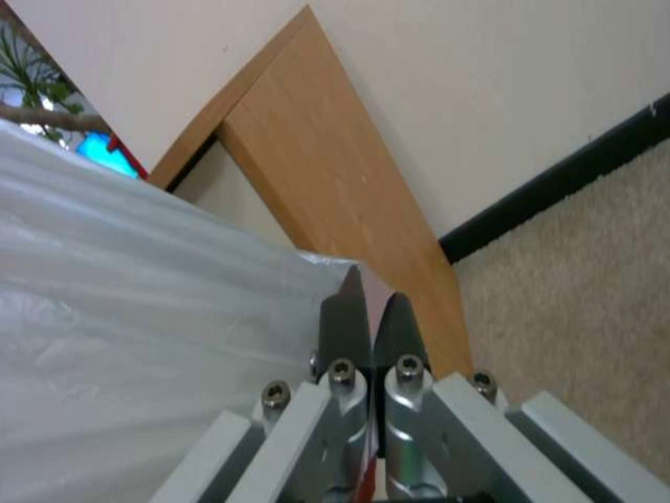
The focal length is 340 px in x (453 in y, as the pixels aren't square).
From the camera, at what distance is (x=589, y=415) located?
398 millimetres

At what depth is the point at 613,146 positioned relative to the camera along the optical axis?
56.2cm

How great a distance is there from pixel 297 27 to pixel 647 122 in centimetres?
56.7

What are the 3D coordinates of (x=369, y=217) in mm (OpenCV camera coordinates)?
(40, -32, 394)

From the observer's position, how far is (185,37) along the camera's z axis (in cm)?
56.7

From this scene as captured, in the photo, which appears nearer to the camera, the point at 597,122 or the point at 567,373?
the point at 567,373

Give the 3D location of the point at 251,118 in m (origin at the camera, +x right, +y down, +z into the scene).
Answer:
(-0.065, -0.080, 0.265)

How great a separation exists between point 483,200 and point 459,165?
3.02 inches

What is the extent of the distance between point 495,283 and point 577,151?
0.733 feet

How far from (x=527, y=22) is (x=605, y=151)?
219 millimetres

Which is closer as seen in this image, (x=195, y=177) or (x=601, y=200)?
(x=195, y=177)

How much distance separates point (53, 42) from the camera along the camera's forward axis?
59.7cm

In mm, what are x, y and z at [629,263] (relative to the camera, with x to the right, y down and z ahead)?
(409, 9, 465)

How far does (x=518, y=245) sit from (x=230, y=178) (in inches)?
21.10

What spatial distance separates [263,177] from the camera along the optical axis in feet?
0.83

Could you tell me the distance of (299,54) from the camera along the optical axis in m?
0.40

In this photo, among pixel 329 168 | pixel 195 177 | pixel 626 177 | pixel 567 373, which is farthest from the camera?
pixel 626 177

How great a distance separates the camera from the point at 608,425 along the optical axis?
38.1 centimetres

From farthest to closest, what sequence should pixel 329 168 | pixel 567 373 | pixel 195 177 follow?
1. pixel 567 373
2. pixel 329 168
3. pixel 195 177

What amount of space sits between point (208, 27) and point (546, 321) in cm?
63.3

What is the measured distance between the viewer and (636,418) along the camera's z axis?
1.212ft

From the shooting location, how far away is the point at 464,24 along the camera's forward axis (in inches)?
20.46

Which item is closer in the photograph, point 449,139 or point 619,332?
point 619,332
